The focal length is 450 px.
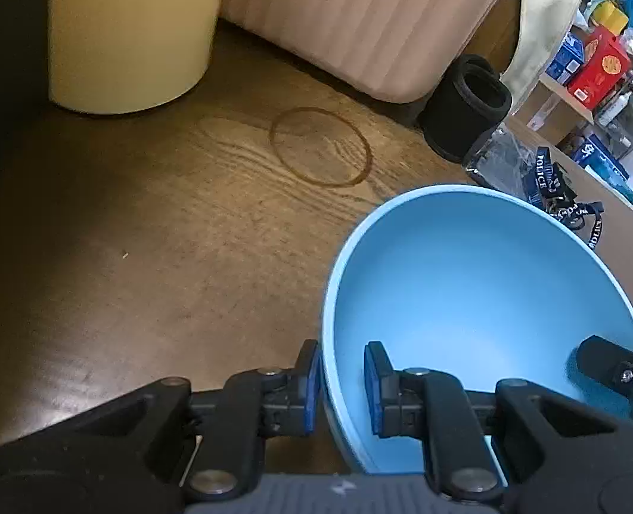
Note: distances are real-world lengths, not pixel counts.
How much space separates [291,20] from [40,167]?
221mm

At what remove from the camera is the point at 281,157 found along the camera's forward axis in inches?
12.23

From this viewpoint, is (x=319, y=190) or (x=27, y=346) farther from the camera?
(x=319, y=190)

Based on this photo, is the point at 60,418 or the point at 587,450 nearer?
the point at 587,450

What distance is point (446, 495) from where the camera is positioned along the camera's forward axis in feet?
0.19

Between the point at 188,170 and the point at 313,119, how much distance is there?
11.5cm

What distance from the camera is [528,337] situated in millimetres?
203

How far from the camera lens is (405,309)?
0.667 ft

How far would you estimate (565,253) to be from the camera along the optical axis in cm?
19.1

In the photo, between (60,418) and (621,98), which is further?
(621,98)

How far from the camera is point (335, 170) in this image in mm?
320

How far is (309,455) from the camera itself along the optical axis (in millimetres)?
215

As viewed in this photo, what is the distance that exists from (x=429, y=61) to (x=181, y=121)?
0.19 m

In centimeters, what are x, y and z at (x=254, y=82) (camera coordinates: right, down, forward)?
(-5.1, -14.0, 34.0)

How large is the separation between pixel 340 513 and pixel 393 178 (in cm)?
30.2

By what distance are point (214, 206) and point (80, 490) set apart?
23.1 cm

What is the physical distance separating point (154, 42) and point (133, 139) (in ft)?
0.22

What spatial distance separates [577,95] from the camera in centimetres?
150.6

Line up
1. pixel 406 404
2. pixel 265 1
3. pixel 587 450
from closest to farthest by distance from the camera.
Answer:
pixel 587 450 < pixel 406 404 < pixel 265 1

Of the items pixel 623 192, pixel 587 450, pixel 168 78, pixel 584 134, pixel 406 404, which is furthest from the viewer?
pixel 584 134

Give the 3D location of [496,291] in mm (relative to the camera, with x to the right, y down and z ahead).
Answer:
(89, 17, 209)

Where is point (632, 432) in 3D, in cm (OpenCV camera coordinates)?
(5.8, 3.3, 6.3)

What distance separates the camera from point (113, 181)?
0.26 meters
